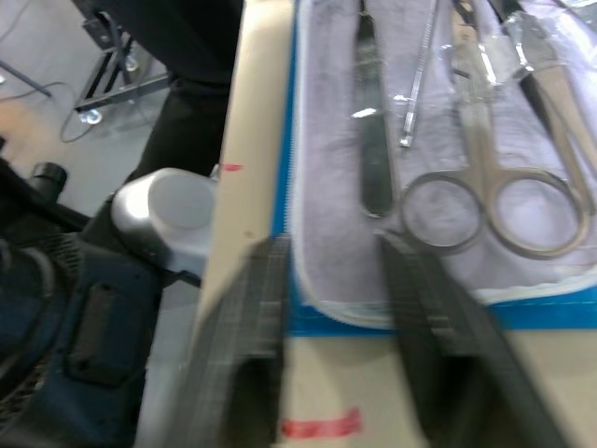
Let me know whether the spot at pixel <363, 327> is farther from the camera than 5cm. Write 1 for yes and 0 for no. 1
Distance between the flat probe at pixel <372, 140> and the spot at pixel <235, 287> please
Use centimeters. Approx. 7.6cm
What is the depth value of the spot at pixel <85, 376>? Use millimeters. Approx. 201mm
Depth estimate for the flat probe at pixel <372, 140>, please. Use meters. Approx. 0.127m
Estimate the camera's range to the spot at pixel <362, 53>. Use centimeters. Approx. 15.5cm
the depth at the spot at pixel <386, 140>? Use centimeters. Approx. 12.5cm
